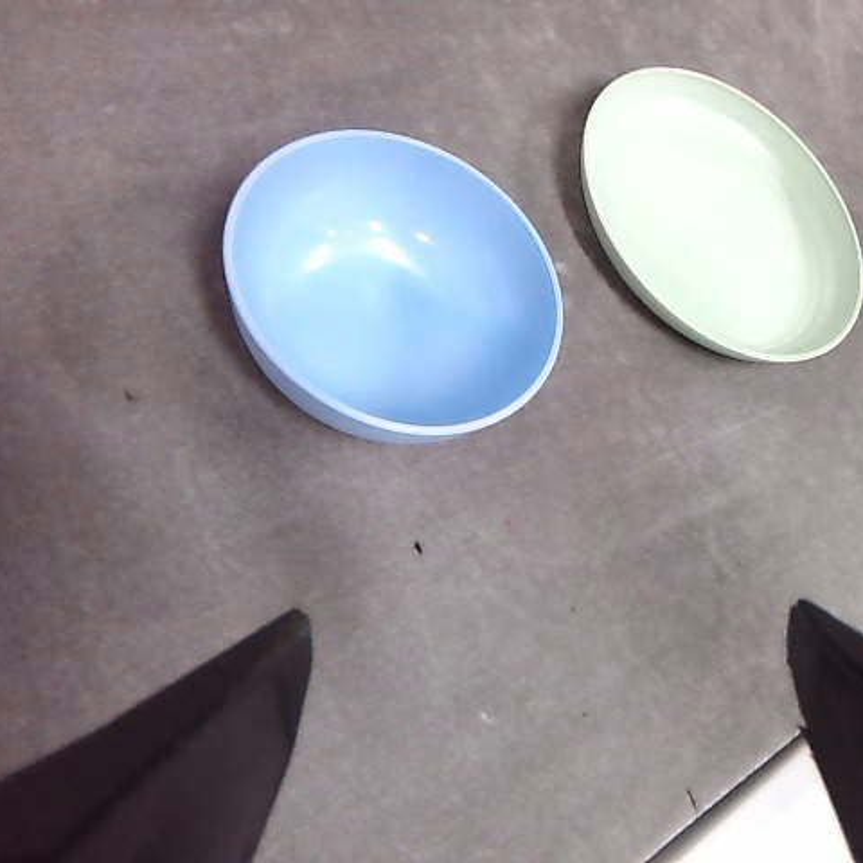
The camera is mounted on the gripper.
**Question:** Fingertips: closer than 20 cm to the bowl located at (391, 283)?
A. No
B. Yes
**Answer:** A. No

